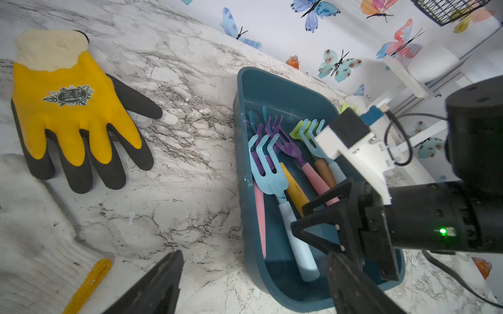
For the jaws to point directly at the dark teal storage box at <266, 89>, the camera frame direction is up.
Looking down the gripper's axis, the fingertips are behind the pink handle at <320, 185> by twenty-one centimetres.
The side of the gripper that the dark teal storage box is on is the right.
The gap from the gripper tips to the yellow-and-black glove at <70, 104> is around twenty-seven centimetres.
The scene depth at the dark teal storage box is thirty-seven centimetres.
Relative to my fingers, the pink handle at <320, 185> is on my right.
